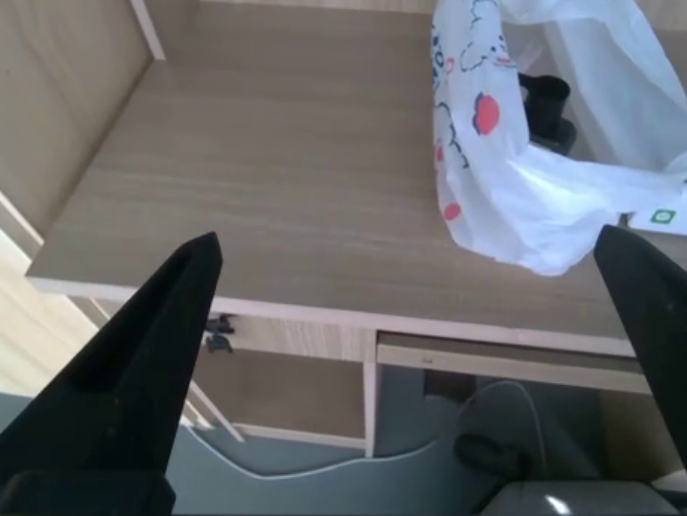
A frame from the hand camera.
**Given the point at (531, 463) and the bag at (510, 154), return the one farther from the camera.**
The point at (531, 463)

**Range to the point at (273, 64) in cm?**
Around 62.3 cm

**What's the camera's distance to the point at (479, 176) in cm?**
Around 35.2 cm

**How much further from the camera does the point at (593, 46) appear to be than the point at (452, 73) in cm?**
Around 5.9 cm

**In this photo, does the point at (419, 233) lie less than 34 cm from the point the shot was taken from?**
Nope

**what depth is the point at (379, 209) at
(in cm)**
Around 48.4 cm

